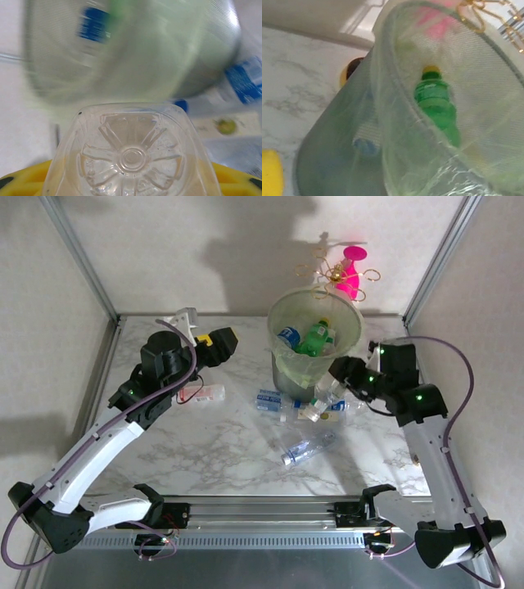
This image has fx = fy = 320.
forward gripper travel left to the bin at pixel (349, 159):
7.4 inches
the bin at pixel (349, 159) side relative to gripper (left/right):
left
